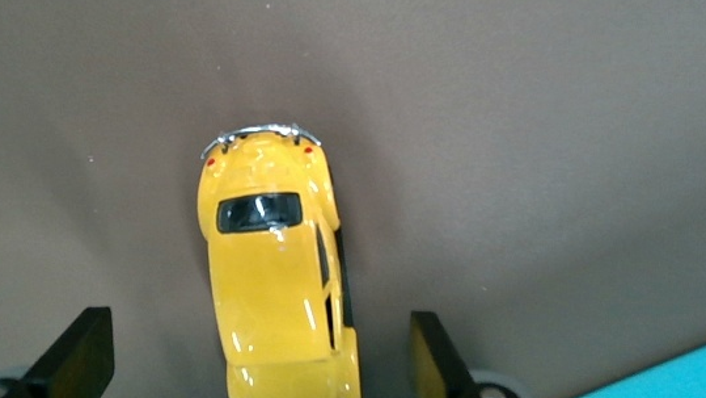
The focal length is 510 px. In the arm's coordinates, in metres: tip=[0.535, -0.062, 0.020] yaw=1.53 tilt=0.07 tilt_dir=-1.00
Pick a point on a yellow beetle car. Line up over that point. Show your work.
Yellow beetle car: at (276, 290)
Going straight down, the gripper lands at: (265, 322)
Gap right in the image ≈ 0.003 m
Gap up in the image ≈ 0.013 m
Image right, in the arm's axes = (cos(yaw), sin(yaw)) = (cos(1.53), sin(1.53)) = (0.041, 0.999)
Image up, in the arm's axes = (-sin(yaw), cos(yaw)) = (-0.999, 0.041)
Move = gap right × image right + gap up × image up = 0.003 × (0.041, 0.999) + 0.013 × (-0.999, 0.041) = (-0.013, 0.004) m
Target = tip + move = (0.535, -0.062) + (-0.013, 0.004) = (0.522, -0.058) m
Length of the move = √((-0.013)² + 0.004²) = 0.014 m
Already lined up (within 0.02 m)? 0.014 < 0.02, so yes
